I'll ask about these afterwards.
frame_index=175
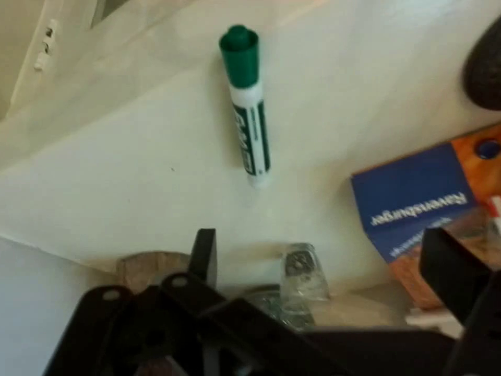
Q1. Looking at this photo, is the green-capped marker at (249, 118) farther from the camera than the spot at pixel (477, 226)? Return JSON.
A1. {"answer": false}

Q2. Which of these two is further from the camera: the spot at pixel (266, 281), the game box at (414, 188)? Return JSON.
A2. {"answer": "spot at pixel (266, 281)"}

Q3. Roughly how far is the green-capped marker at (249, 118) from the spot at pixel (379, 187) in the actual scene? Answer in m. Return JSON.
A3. {"answer_m": 0.122}

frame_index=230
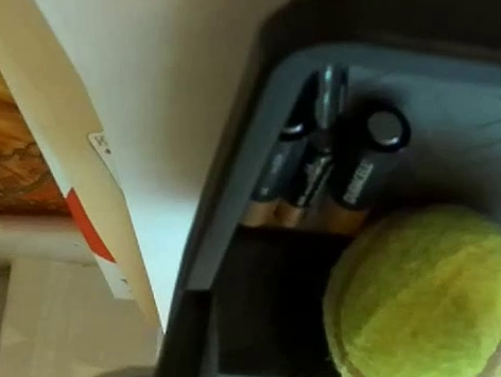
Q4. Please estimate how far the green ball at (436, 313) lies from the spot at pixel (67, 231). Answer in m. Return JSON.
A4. {"answer_m": 0.237}

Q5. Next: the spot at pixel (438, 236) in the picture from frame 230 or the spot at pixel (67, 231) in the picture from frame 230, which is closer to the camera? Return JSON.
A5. {"answer": "spot at pixel (438, 236) in the picture from frame 230"}

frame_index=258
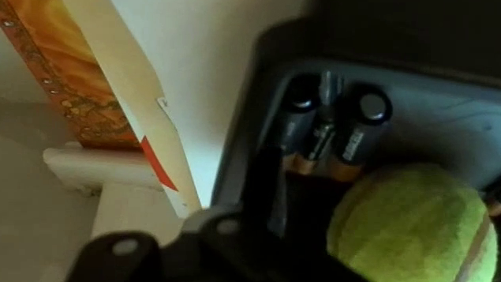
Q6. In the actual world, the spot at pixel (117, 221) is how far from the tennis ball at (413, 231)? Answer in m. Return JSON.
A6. {"answer_m": 0.253}

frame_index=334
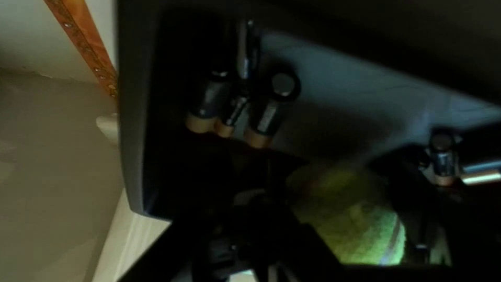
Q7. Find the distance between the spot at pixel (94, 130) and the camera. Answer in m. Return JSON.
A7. {"answer_m": 0.412}

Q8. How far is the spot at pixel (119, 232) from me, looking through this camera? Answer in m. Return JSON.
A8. {"answer_m": 0.349}

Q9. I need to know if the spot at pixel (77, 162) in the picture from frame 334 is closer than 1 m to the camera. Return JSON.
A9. {"answer": true}

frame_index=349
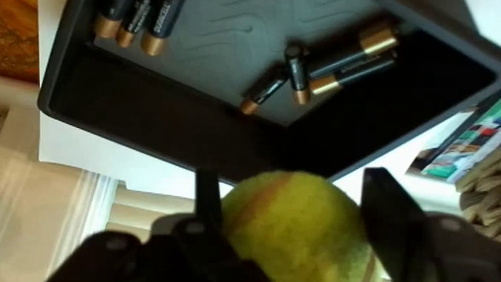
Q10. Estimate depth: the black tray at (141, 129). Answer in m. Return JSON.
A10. {"answer_m": 0.302}

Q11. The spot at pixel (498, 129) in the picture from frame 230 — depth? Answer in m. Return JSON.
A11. {"answer_m": 0.193}

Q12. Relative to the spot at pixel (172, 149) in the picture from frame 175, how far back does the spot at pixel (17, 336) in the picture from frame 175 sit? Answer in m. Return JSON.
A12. {"answer_m": 0.069}

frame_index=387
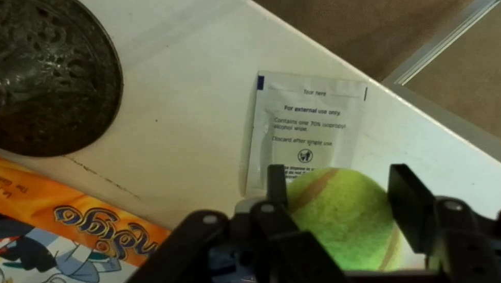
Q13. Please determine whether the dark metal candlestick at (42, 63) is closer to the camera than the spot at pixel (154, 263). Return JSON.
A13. {"answer": false}

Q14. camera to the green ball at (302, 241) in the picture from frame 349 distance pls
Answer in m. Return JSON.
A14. {"answer_m": 0.147}

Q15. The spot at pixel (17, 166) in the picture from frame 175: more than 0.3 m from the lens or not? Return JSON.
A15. {"answer": false}

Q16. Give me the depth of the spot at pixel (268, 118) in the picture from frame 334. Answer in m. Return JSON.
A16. {"answer_m": 0.137}

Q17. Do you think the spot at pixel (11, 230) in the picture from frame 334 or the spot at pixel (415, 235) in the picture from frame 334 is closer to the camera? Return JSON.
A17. {"answer": "spot at pixel (415, 235) in the picture from frame 334"}

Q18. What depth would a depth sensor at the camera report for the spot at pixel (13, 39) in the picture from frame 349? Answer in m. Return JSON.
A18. {"answer_m": 0.400}

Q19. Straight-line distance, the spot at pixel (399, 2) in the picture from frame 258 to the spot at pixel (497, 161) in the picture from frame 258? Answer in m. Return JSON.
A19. {"answer_m": 0.127}

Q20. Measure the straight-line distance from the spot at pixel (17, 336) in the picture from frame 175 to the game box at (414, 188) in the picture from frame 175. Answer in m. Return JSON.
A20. {"answer_m": 0.333}

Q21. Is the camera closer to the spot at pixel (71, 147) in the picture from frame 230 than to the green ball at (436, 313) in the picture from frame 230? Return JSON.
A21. {"answer": false}

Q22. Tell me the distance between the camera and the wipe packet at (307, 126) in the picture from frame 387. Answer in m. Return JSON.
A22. {"answer_m": 0.217}

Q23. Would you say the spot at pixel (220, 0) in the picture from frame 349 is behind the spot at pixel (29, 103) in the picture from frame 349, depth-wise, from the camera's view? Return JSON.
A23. {"answer": false}

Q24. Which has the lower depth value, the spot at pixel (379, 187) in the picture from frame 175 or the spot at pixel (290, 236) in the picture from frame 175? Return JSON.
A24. {"answer": "spot at pixel (379, 187) in the picture from frame 175"}

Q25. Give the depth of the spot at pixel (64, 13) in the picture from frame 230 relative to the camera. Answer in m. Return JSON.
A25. {"answer_m": 0.168}

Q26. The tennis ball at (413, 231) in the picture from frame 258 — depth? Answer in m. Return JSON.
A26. {"answer_m": 0.195}

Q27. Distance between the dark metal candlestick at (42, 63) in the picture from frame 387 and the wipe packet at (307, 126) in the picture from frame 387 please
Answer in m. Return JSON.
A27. {"answer_m": 0.138}

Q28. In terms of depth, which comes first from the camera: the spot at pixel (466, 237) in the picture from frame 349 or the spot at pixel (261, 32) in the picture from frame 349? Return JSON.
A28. {"answer": "spot at pixel (466, 237) in the picture from frame 349"}

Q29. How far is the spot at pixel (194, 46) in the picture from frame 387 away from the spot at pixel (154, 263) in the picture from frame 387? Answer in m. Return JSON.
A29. {"answer_m": 0.130}

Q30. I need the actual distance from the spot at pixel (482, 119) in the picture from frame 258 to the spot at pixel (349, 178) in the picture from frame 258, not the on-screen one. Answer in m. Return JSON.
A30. {"answer_m": 0.056}

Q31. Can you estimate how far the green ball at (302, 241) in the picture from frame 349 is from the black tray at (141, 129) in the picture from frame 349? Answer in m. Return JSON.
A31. {"answer_m": 0.177}

